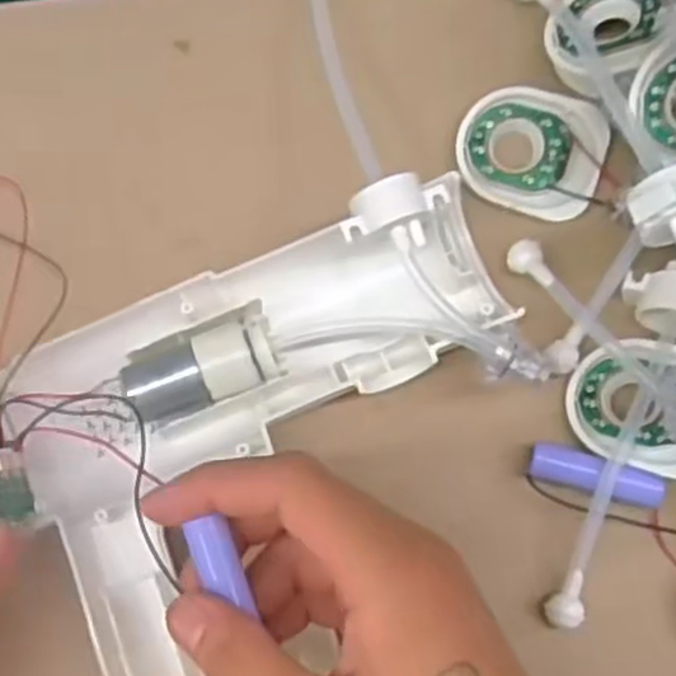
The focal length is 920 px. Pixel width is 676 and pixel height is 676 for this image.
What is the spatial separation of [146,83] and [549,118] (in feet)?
0.544

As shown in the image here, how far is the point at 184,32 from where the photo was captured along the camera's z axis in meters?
0.389

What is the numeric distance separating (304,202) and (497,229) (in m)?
0.079

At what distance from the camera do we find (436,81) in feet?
1.296

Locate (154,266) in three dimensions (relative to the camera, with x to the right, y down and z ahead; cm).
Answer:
(-7.5, -2.9, 37.1)

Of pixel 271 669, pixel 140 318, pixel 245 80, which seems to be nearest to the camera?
pixel 271 669

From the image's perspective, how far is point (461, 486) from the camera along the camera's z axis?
0.372 metres

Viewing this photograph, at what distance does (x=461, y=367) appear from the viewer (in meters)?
0.375

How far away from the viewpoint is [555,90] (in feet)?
1.302

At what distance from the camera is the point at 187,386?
0.342 metres

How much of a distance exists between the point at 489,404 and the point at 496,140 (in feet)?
0.356

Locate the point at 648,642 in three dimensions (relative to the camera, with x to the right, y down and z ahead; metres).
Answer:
(0.116, 0.115, 0.350)

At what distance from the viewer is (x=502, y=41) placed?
0.396 metres

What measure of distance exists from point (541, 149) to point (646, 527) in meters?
0.156

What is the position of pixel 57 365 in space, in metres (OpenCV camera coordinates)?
(-0.107, 0.011, 0.344)

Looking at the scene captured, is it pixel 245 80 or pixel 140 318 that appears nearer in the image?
pixel 140 318

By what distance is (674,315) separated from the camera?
0.363 meters

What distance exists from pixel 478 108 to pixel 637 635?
0.216 meters

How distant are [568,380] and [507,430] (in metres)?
0.030

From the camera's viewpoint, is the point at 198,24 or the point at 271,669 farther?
the point at 198,24

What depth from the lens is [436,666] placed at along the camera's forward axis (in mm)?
248

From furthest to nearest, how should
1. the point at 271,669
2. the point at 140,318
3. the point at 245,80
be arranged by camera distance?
the point at 245,80 > the point at 140,318 > the point at 271,669
